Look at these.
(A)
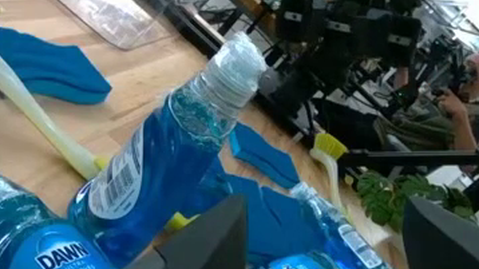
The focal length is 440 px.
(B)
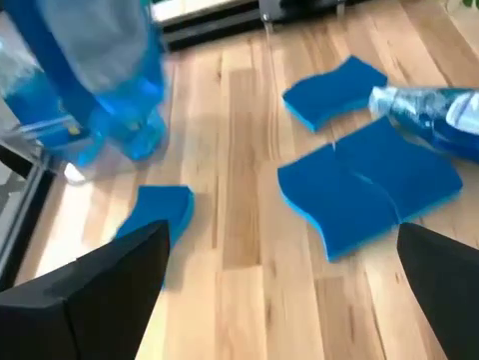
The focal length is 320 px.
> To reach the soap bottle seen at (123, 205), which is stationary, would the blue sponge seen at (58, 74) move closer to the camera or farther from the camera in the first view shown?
Closer.
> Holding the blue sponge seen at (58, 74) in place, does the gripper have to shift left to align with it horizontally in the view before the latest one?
Yes.
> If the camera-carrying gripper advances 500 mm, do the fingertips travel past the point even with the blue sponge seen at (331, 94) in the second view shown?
Yes.
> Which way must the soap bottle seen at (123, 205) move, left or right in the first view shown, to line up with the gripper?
Right.
